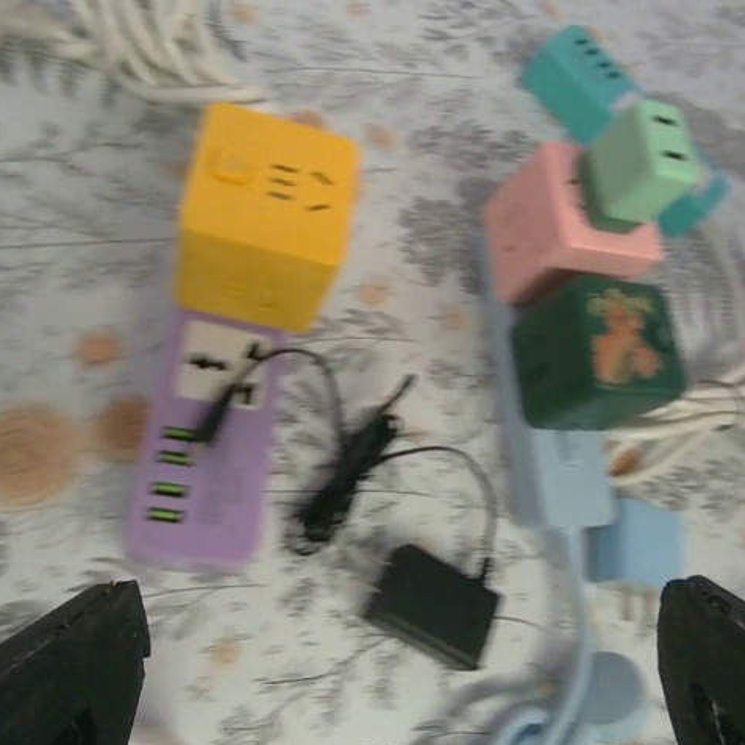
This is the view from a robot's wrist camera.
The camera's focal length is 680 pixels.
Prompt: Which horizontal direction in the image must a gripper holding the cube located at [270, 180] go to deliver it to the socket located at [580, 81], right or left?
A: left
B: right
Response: B

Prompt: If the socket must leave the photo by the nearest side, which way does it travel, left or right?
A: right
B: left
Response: A

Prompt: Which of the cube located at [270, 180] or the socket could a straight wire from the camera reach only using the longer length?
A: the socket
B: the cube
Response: A

